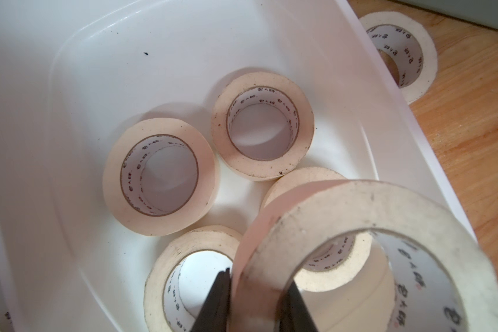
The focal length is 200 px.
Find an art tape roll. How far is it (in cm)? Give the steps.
Pixel: (162, 217)
Endpoints: (108, 206), (210, 147)
Size in the image = sqrt((210 - 108)^2 + (206 - 147)^2) = 118 px
True size: about 11.6 cm
Depth = focal length * true size / size in the image = 200 * 11.6 / 118 = 19.7 cm
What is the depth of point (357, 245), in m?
0.196
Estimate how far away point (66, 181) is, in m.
0.207
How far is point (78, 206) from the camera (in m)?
0.207
